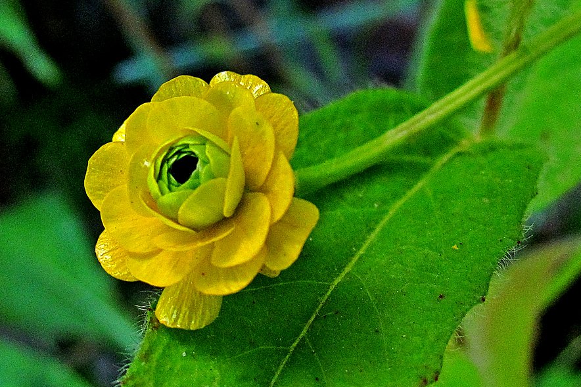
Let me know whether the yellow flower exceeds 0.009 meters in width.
yes
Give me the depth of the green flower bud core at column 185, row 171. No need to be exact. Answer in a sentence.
From the lens, the green flower bud core at column 185, row 171 is about 0.09 meters away.
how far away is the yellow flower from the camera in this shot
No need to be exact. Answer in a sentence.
The camera is separated from the yellow flower by 0.09 meters.
